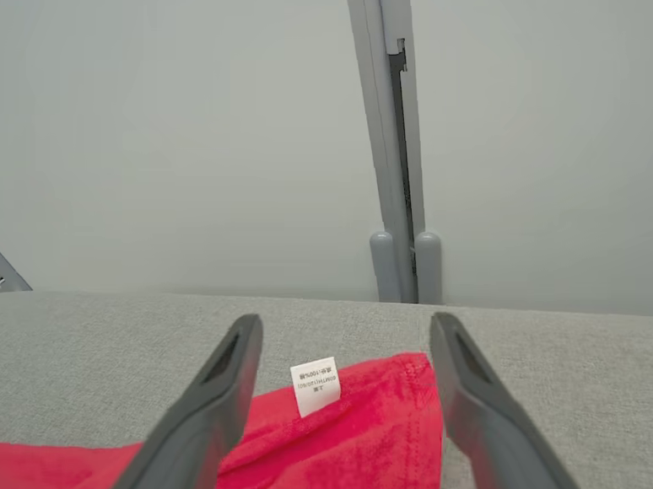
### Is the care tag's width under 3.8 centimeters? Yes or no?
yes

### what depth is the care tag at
23.6 centimeters

